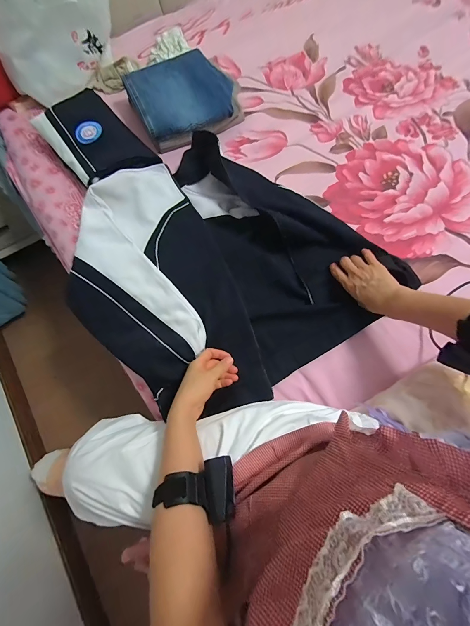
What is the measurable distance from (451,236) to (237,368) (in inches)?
23.90

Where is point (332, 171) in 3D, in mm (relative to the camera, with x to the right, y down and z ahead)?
(262, -384, 749)

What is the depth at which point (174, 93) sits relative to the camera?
732 millimetres

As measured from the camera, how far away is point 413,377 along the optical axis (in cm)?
48.9

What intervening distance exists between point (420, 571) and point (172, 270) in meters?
0.57

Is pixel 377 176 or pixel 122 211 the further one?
pixel 377 176

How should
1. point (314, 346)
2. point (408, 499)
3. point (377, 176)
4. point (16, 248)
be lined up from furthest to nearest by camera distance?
1. point (16, 248)
2. point (377, 176)
3. point (314, 346)
4. point (408, 499)

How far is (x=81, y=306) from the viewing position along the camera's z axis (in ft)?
1.89

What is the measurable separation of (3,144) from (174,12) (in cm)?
73.9

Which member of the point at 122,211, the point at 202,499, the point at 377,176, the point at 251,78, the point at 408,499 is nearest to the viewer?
the point at 408,499

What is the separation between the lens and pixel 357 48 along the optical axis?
3.109 feet

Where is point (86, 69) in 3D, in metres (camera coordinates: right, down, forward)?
(-0.428, -0.701, 0.773)

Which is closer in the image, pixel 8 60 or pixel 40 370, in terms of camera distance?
pixel 8 60

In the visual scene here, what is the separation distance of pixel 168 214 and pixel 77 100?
0.43 meters

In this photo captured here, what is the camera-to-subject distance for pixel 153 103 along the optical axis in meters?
0.71

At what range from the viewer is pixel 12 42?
0.64m

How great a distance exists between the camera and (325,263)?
0.62m

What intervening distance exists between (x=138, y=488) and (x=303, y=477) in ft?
0.78

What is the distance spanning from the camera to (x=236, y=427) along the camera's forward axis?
0.44 m

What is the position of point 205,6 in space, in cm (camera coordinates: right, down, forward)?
(-10.6, -109.1, 95.9)

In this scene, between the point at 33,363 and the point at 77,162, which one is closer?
the point at 77,162

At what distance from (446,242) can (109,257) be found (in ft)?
2.59

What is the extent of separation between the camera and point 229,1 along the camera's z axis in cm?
97.2
